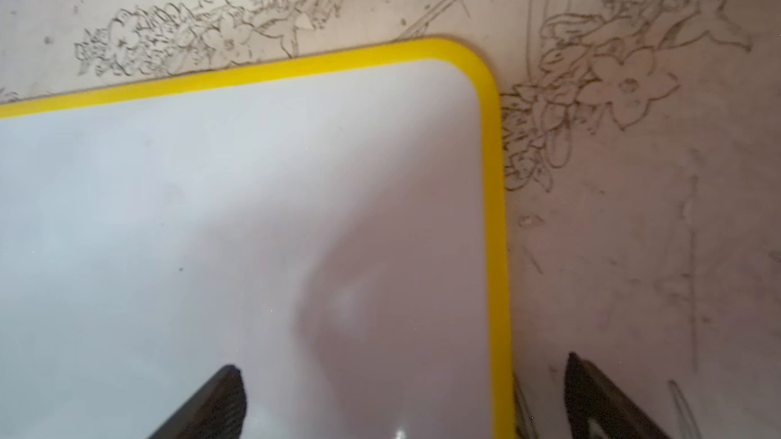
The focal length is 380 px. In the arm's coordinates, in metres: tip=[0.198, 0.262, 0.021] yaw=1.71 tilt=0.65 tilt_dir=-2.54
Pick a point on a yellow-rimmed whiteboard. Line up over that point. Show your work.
Yellow-rimmed whiteboard: pixel (135, 236)
Spot straight below the gripper: (424, 366)
Gap right in the image ≈ -0.113 m
Gap up in the image ≈ 0.033 m
Image right, in the arm's axes = (cos(yaw), sin(yaw)) = (cos(1.71), sin(1.71)) = (-0.139, 0.990)
Image up, in the arm's axes = (-sin(yaw), cos(yaw)) = (-0.990, -0.139)
Move = gap right · image right + gap up · image up = -0.113 · (-0.139, 0.990) + 0.033 · (-0.990, -0.139) = (-0.017, -0.116) m
Goal = tip + move = (0.198, 0.262) + (-0.017, -0.116) = (0.181, 0.146) m
Distance to move = √((-0.017)² + (-0.116)²) = 0.117 m
Already lined up (within 0.02 m)? 0.117 ≥ 0.02, so no
